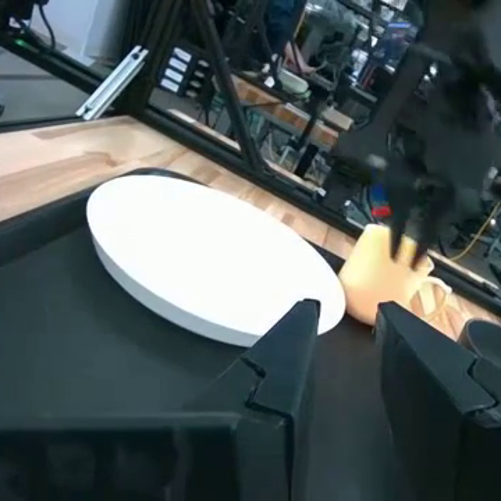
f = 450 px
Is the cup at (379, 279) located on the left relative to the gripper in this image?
no
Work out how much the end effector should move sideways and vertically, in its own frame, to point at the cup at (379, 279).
right 6.0 centimeters; down 14.3 centimeters
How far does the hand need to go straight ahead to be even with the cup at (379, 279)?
34.7 centimeters
